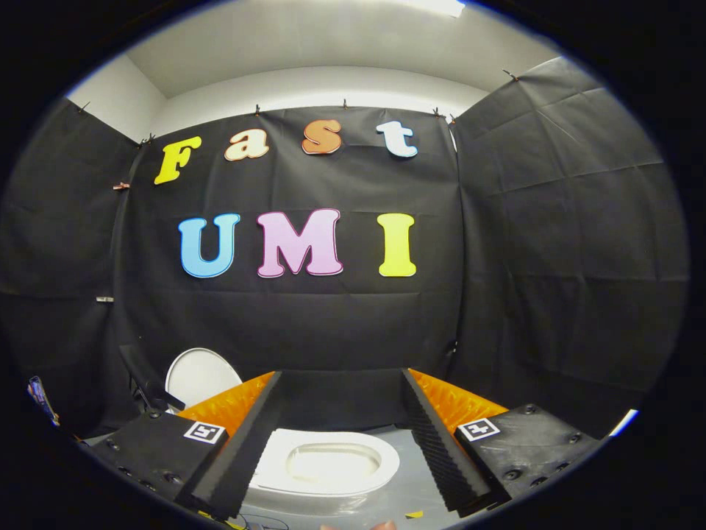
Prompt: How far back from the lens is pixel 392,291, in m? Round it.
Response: 0.98 meters.

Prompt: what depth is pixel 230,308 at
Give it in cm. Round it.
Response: About 92 centimeters from the camera.

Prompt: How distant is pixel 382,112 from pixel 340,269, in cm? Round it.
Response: Roughly 101 centimeters.

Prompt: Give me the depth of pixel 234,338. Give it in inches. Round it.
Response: About 36 inches from the camera.

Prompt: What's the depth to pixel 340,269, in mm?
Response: Approximately 969 millimeters.

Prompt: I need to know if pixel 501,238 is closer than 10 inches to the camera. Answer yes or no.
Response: no

